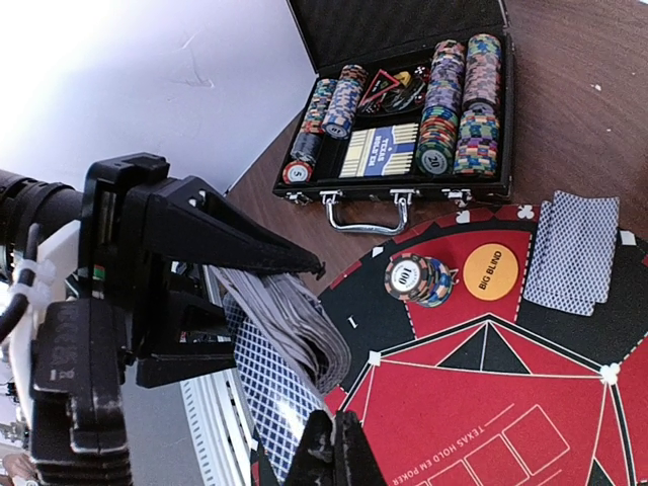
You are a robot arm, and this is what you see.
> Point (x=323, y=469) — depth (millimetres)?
The depth is 63 millimetres.
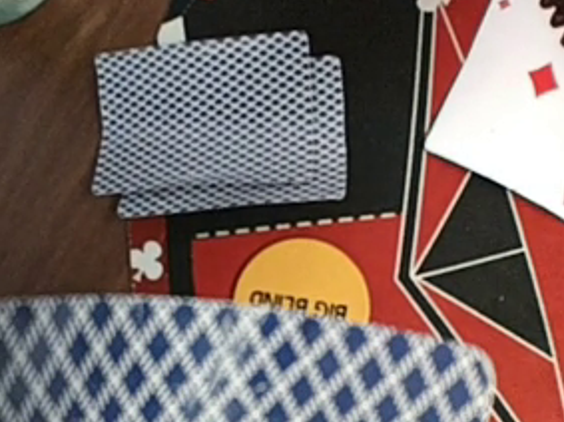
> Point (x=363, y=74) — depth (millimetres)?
The depth is 250 millimetres.
